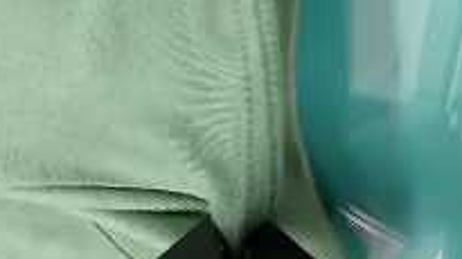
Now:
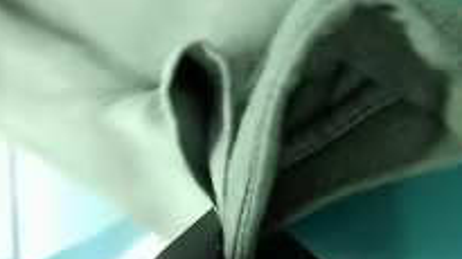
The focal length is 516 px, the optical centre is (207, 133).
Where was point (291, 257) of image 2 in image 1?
on the gripper
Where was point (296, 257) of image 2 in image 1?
on the gripper
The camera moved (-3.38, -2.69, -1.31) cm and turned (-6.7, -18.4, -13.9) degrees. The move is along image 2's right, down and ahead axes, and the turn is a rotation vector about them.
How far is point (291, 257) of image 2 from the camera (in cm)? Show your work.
Same point in image 1: it moves with the camera, so can't triangulate
Depth by eye: about 14.4 cm
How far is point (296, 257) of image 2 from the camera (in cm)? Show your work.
Same point in image 1: it moves with the camera, so can't triangulate
Depth by eye: about 14.5 cm
